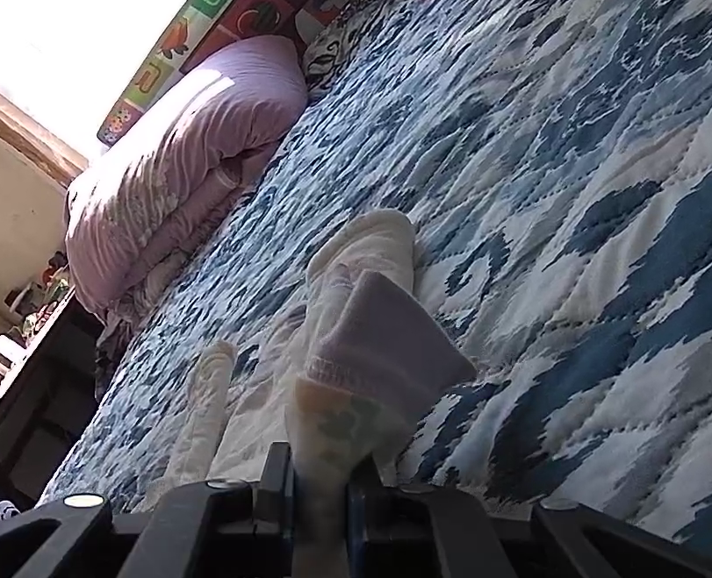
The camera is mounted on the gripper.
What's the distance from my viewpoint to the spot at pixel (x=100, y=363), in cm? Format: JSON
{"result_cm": 187.1}
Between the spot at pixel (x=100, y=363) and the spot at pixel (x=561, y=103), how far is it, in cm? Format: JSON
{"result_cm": 181.8}
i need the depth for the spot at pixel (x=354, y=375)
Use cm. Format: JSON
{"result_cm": 12.4}
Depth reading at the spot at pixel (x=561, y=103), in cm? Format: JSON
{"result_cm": 31.1}
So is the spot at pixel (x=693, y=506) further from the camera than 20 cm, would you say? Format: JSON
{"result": false}
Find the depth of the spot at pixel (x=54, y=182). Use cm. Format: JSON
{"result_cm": 194.2}
